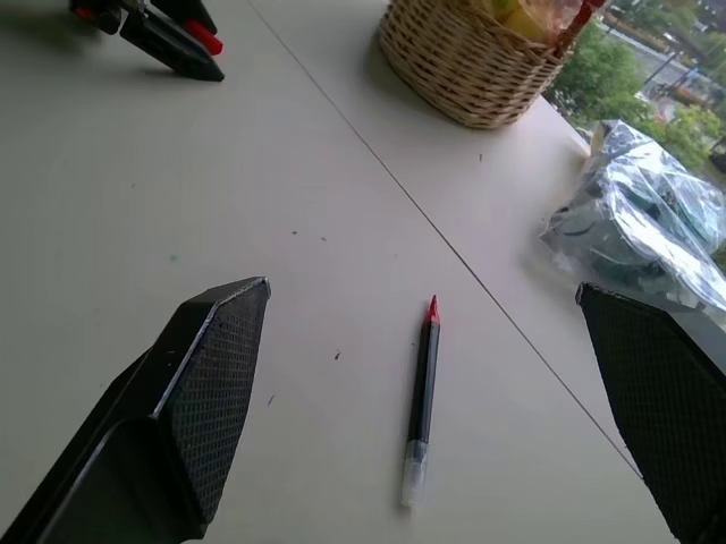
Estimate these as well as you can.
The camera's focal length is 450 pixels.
Would you say the spot at (639, 201) lies more than 250 mm from where the camera is? (yes/no)
=> yes
Of the marker at (420, 397) and the spot at (681, 207), which sits deeper in the scene?
=> The spot at (681, 207) is further.
Estimate the real-world distance between the wicker basket at (477, 62) and the marker at (420, 397).
=> Roughly 347 mm in a straight line.
